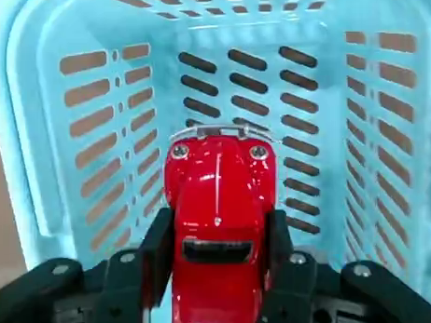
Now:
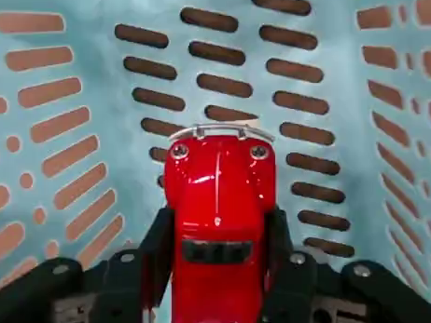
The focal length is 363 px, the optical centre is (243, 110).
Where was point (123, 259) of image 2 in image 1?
on the gripper
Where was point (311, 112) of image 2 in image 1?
[305, 131]
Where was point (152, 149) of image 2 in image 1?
hidden
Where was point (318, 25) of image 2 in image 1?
[319, 76]
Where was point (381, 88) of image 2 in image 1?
[353, 126]
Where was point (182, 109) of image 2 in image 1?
[217, 117]
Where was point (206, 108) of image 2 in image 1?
[234, 119]
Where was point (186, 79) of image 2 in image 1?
[223, 97]
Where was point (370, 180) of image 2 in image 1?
[339, 183]
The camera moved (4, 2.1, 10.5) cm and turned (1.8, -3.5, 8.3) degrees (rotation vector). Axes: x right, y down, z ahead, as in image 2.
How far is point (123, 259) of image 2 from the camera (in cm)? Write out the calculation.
In image 1: it moves with the camera, so can't triangulate
Depth ≈ 10.6 cm
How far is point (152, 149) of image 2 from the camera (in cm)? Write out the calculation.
In image 1: hidden, so can't triangulate
Depth ≈ 25.7 cm
